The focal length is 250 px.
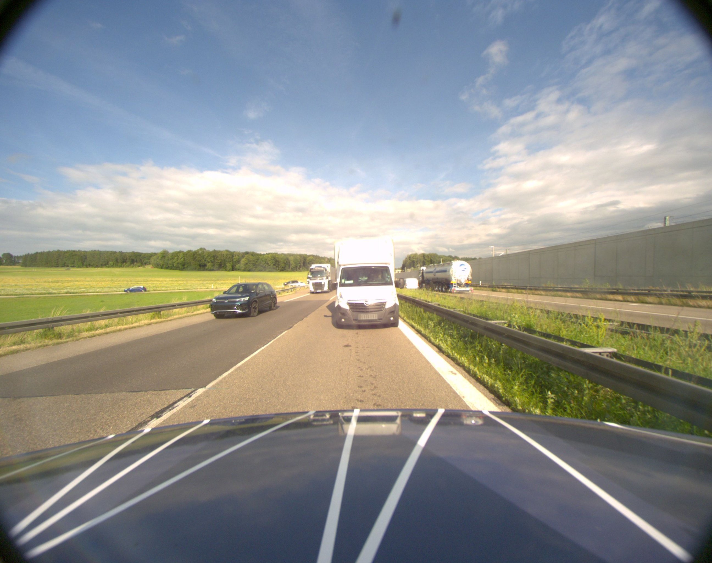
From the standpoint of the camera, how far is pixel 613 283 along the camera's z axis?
2459cm

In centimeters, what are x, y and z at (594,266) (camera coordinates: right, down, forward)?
(2519, -190, 2654)

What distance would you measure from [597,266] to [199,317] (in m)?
36.2

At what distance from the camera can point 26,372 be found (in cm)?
519

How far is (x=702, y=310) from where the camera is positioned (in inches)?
524

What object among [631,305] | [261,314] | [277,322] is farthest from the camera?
[631,305]

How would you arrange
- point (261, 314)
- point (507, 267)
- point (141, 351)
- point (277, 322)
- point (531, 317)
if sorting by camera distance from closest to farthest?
point (531, 317), point (141, 351), point (277, 322), point (261, 314), point (507, 267)

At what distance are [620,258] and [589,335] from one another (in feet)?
95.1

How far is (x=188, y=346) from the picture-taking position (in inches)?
274

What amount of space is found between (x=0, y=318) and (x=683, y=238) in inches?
2379

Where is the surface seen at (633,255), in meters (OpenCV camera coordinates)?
(25.13, -2.60, 22.76)

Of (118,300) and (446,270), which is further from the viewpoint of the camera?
(118,300)

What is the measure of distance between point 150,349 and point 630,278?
3493 cm

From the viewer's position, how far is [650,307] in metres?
14.6

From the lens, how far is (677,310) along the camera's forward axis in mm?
13376

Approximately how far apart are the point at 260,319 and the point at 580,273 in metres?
34.1

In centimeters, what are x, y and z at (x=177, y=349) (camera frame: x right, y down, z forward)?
(-471, 171, 655)

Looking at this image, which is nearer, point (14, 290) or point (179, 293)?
point (179, 293)

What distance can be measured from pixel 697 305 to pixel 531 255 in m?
23.7

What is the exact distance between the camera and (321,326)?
30.7 ft

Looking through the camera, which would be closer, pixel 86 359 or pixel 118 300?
pixel 86 359

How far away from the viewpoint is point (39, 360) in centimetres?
611

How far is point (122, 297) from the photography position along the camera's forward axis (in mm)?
49540
